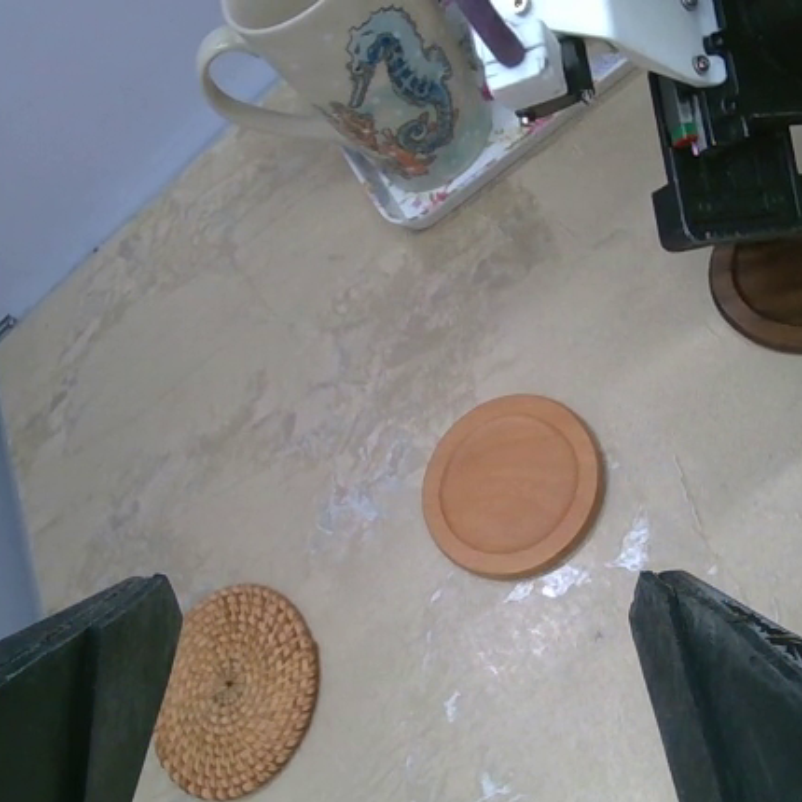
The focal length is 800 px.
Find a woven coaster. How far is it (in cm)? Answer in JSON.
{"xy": [243, 679], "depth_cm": 40.9}
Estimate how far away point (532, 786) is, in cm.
33.1
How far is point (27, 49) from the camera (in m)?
0.534
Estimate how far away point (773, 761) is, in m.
0.092
